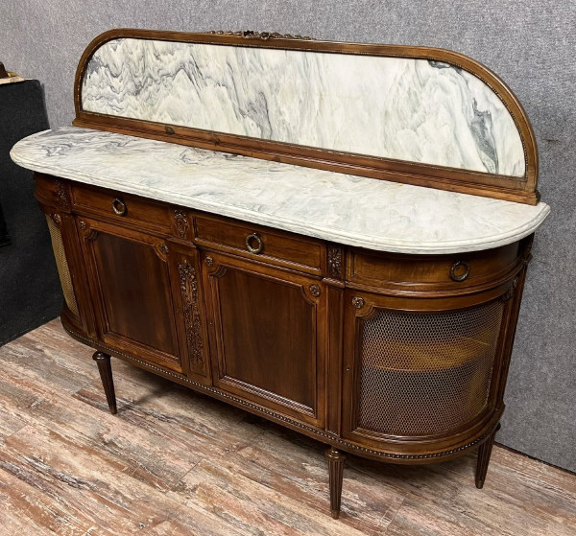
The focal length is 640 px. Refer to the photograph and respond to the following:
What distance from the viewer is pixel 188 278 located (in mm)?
1380

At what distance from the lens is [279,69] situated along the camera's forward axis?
4.56 feet

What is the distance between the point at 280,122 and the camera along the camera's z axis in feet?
4.68

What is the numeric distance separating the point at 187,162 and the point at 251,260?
33cm

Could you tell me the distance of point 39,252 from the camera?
7.09 feet

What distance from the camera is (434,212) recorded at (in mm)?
1136

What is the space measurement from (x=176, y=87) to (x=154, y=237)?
41 centimetres

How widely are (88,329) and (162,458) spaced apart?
1.27ft

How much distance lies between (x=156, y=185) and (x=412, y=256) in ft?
1.80

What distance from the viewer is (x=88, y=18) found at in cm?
179

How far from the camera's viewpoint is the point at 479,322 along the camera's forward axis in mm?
1192

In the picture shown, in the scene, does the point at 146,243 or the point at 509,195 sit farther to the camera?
the point at 146,243

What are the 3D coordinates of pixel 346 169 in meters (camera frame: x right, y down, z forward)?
(0.12, -0.21, 1.35)

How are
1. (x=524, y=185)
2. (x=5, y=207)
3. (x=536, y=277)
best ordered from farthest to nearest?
(x=5, y=207), (x=536, y=277), (x=524, y=185)

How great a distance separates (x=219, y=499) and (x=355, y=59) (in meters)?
1.04

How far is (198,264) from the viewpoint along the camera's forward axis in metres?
1.34

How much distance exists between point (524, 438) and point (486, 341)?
1.60 ft

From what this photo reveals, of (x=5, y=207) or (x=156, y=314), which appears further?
(x=5, y=207)

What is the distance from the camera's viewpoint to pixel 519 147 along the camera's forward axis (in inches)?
45.8

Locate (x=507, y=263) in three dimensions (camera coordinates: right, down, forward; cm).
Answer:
(40, -1, 115)

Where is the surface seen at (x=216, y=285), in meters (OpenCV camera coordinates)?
(-0.15, 0.04, 1.35)

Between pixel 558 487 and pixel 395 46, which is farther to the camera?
pixel 558 487

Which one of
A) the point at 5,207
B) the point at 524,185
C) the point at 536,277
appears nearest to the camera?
the point at 524,185
